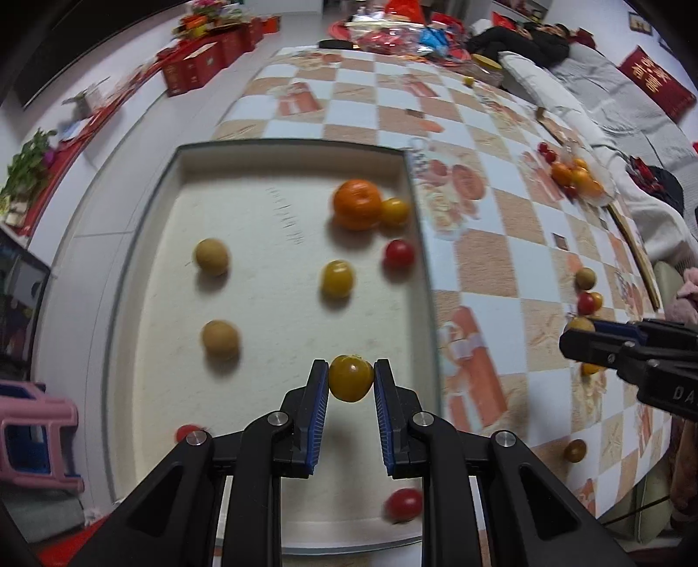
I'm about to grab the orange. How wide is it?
About 3.7 cm, judging by the image.

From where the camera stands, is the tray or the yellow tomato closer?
The yellow tomato, by the look of it.

